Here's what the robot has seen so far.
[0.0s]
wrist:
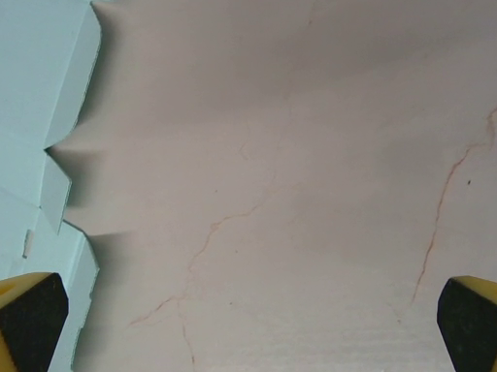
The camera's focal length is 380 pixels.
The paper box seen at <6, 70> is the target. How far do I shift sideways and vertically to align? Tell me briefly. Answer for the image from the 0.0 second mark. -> Just 176 mm to the left and 6 mm up.
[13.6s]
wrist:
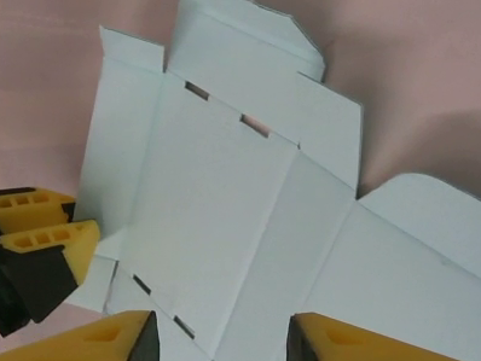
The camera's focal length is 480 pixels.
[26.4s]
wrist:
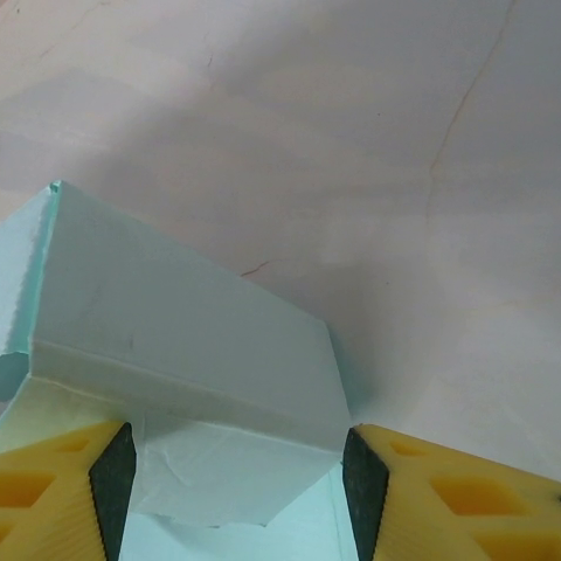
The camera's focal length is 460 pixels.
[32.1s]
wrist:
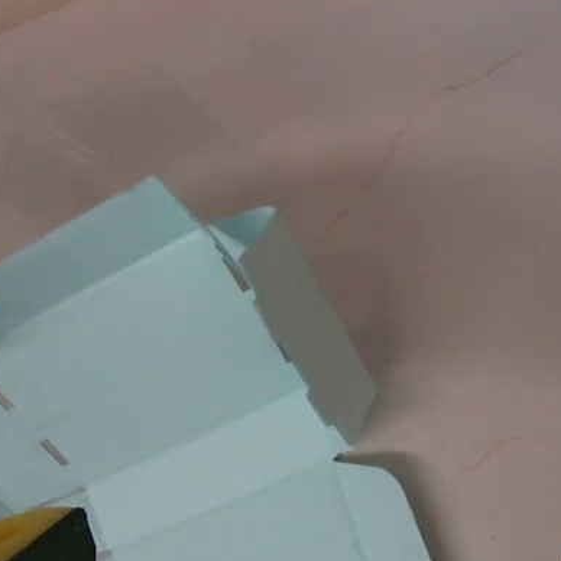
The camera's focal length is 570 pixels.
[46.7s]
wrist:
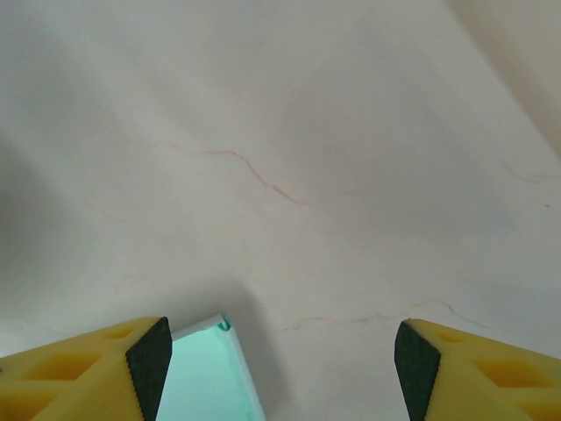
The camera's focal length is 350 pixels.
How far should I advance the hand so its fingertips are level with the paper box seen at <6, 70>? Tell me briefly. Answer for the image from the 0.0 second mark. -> 200 mm.
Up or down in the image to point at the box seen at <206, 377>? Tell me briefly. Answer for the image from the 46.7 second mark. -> Down in the wrist-cam view.
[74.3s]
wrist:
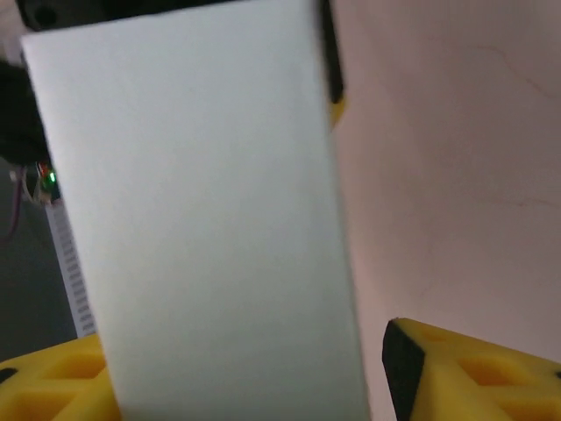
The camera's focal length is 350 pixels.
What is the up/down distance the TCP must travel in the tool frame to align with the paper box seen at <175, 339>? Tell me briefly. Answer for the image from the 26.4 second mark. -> Offset is 14 mm up.
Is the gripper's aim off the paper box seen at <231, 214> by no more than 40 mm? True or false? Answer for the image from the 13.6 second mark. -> False
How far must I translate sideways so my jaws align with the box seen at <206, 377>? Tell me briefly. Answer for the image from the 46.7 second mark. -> About 59 mm to the left, I think.
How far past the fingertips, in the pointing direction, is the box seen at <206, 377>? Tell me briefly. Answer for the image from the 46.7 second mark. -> 112 mm ahead.
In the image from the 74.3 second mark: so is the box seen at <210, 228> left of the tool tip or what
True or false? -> True
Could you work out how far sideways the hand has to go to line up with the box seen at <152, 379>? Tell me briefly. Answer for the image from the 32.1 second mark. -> 91 mm to the left or so.
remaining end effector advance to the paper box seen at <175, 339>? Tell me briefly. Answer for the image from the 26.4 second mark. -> 17 mm ahead.
